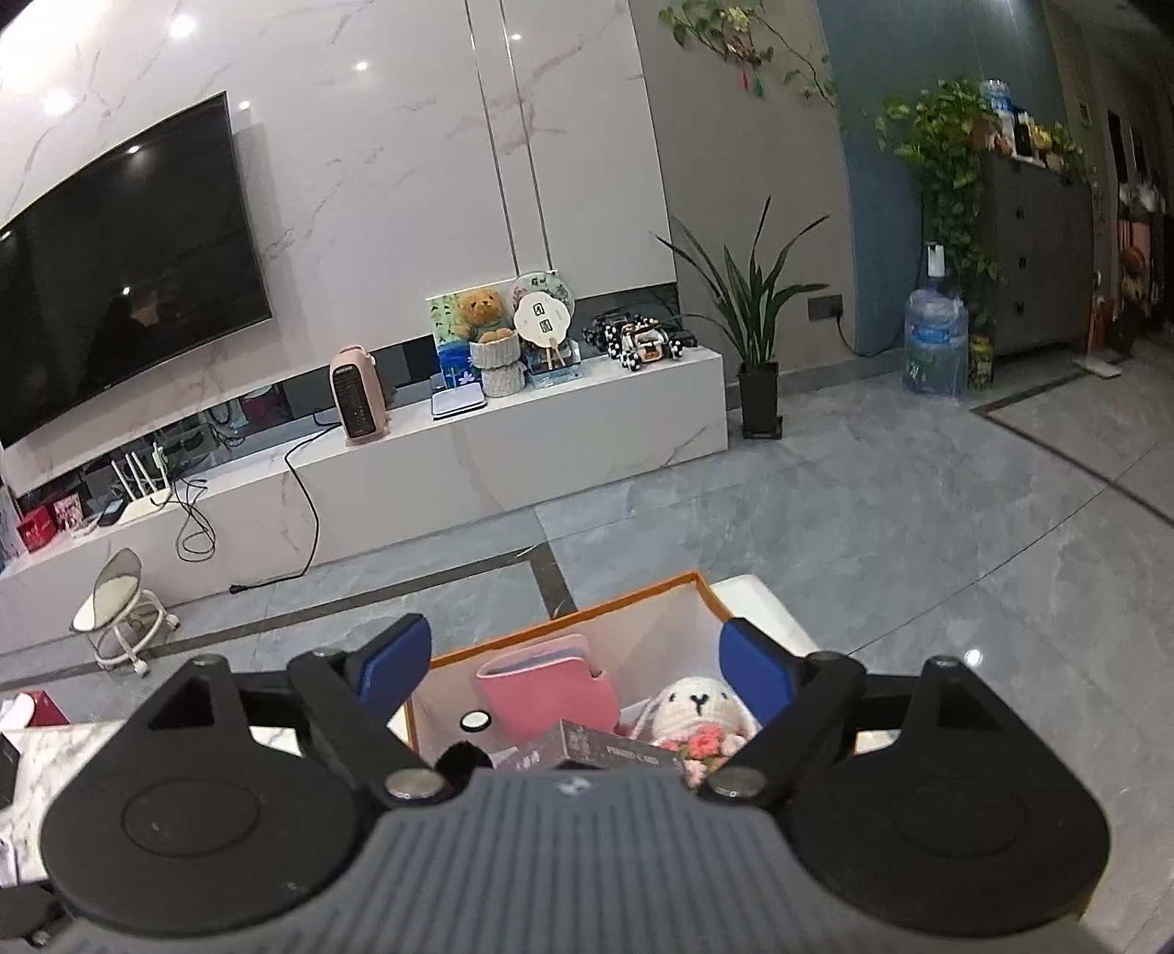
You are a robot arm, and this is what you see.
**For a two-finger grasp, how wide is the teddy bear near (483, 323)? Tell me briefly.**
13 cm, roughly.

**what is distance of the teddy bear near (483, 323) to the camera
Tell me briefly.**
Roughly 146 cm.

**Estimate depth: the dark television. Answer in a sentence.**
It's about 105 cm away.

**From where this photo was taken, how far away is the potted plant near (748, 299)? Answer in a sentence.**
It's roughly 153 cm from the lens.

**What's nearer the camera in this picture, the crocheted bunny or the long white console? Answer in a sentence.**
Pretty sure it's the crocheted bunny.

